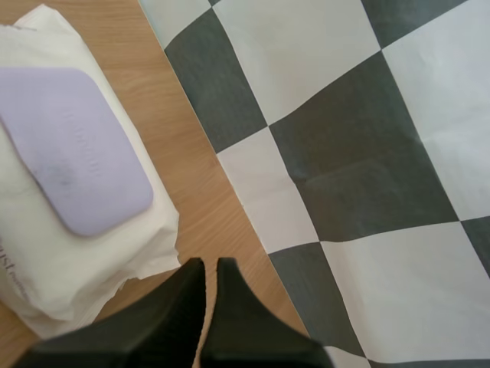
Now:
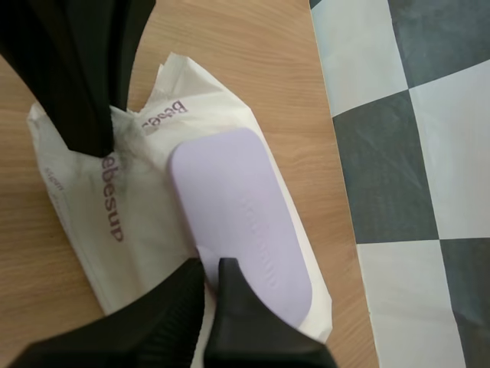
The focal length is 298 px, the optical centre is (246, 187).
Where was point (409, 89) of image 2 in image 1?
[212, 7]
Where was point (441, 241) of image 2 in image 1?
[269, 126]
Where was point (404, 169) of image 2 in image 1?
[230, 77]
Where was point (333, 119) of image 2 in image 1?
[164, 51]
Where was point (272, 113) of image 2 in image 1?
[93, 52]
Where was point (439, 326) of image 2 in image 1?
[286, 192]
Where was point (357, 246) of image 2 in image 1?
[217, 155]
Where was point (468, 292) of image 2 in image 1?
[293, 157]
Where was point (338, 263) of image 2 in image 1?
[200, 171]
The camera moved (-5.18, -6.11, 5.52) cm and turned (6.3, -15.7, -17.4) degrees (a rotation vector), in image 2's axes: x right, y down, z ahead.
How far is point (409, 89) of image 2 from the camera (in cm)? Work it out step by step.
Match in image 1: (212, 7)
Lens distortion: small
With the camera's turn undone = (212, 7) rotated by (-6.3, 15.7, 17.4) degrees = (342, 55)
Disparity in x = 342 - 409 = -67 px
Pixels from centre = 342 - 246 = 96 px
Depth = (focal length * move right - pixels from centre * move ahead) / disparity = (298 * (-5.18) - 96 * 5.52) / (-67) = (-1543.64 - 529.92) / (-67) = -2073.56 / (-67) = 30.9 cm
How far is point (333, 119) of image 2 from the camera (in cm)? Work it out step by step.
Match in image 1: (164, 51)
Lens distortion: small
With the camera's turn undone = (164, 51) rotated by (-6.3, 15.7, 17.4) degrees = (285, 86)
Disparity in x = 285 - 333 = -48 px
Pixels from centre = 285 - 246 = 39 px
Depth = (focal length * move right - pixels from centre * move ahead) / disparity = (298 * (-5.18) - 39 * 5.52) / (-48) = (-1543.64 - 215.28) / (-48) = -1758.92 / (-48) = 36.6 cm
